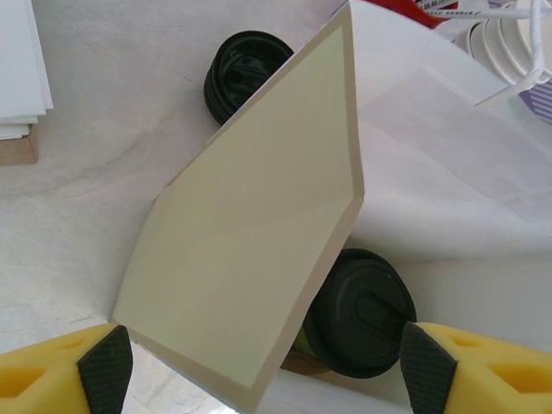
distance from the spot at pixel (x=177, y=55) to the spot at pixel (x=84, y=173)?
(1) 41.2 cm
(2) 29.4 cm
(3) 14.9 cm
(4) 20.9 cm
(3) 14.9 cm
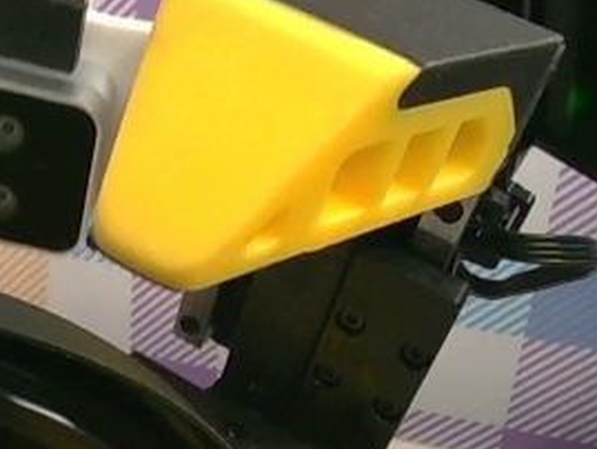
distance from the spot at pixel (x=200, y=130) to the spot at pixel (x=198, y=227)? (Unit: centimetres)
1.2 cm
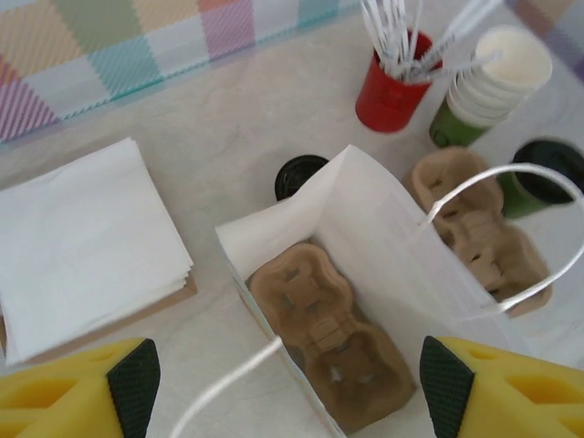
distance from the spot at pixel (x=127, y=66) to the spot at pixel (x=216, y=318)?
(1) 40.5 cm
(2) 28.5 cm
(1) 40.5 cm
